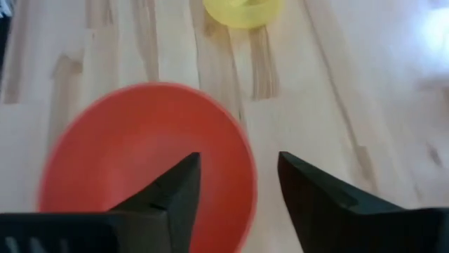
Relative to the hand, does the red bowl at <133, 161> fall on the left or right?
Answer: Left.
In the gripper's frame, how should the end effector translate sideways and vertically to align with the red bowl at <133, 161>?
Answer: 3.7 inches to the left, 1.9 inches down.
